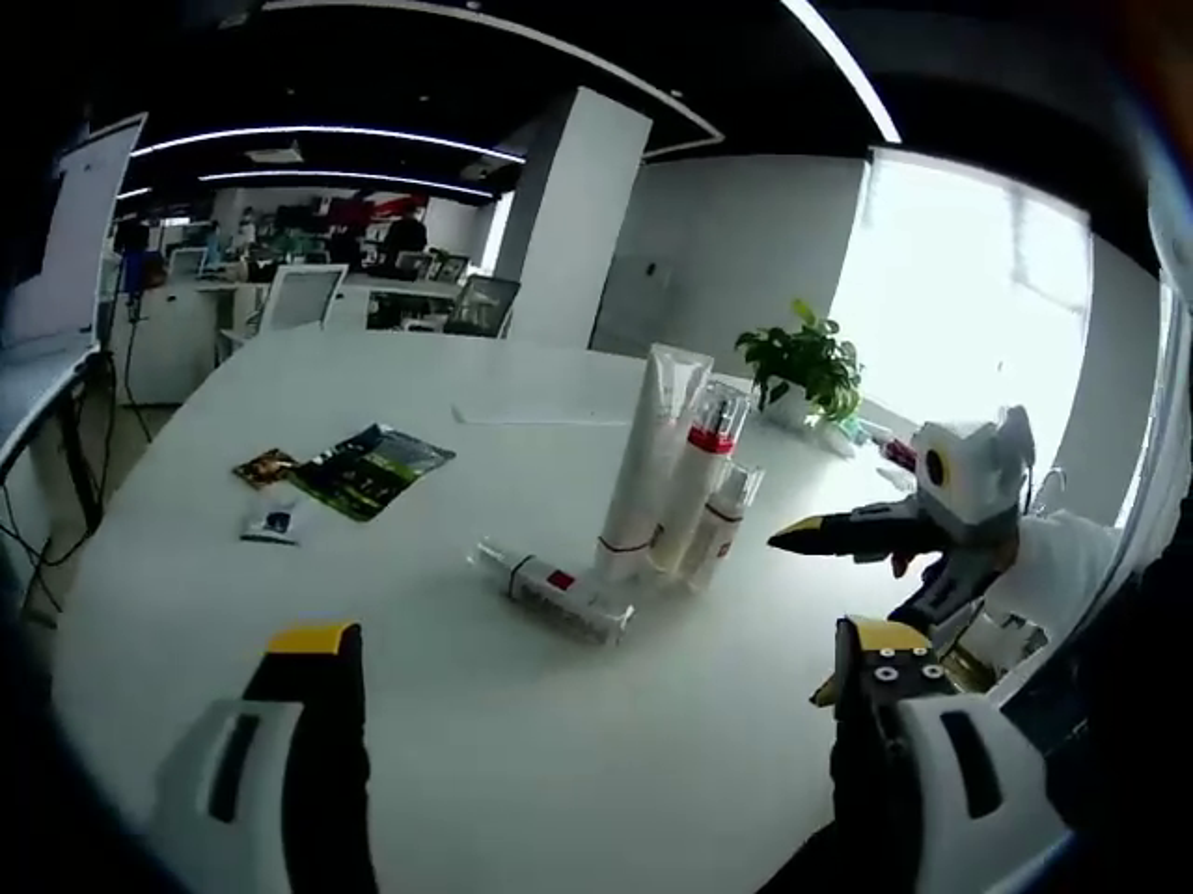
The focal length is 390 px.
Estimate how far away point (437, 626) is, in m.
0.22
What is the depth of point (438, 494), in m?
0.35
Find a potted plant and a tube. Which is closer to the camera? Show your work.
Potted plant: pixel (806, 358), depth ≈ 94.3 cm
Tube: pixel (677, 373), depth ≈ 25.0 cm
Depths: 25.0 < 94.3
Closer to the camera: tube
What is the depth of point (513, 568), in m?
0.26
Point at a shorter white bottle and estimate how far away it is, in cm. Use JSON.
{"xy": [727, 507], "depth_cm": 27.9}
